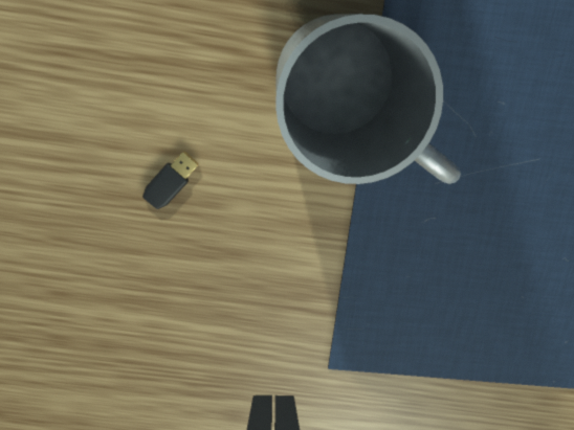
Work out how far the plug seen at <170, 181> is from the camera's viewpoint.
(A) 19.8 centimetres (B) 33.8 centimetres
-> B
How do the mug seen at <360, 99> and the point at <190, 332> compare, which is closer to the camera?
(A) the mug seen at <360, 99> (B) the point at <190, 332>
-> A
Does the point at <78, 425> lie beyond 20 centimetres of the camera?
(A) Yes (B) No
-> A
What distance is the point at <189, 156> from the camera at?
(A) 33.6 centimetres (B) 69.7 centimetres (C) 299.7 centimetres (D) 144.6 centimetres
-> A
